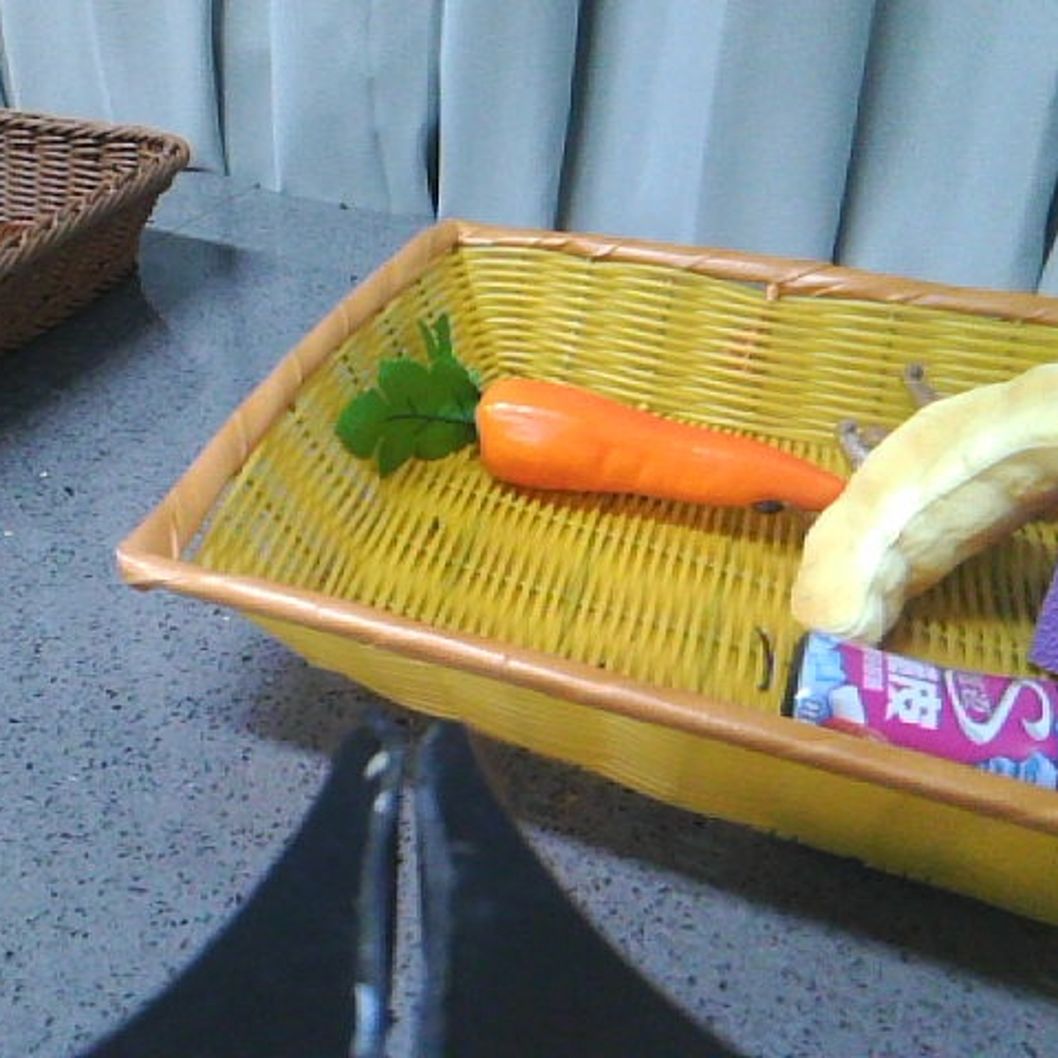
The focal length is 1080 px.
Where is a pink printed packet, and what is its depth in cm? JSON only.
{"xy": [922, 704], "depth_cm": 27.1}
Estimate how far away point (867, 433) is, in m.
0.44
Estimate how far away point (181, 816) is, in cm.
30.0
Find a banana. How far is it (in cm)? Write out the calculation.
Location: (944, 494)
Endpoints: (899, 429), (982, 546)
Size in pixels = sqrt((982 - 899)^2 + (546 - 429)^2) = 143 px
Physical size: about 4.9 cm
Depth = focal length * physical size / size in pixels = 1080 * 4.9 / 143 = 37.0 cm
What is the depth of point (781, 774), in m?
0.24
